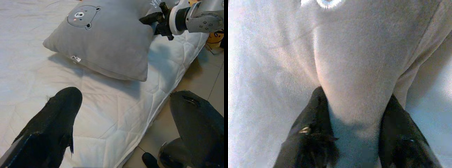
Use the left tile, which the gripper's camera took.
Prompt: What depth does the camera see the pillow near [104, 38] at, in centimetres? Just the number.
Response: 31.6

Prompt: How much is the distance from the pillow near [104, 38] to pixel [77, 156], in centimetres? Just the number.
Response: 24.9

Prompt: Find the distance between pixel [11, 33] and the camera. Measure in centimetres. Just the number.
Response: 49.8

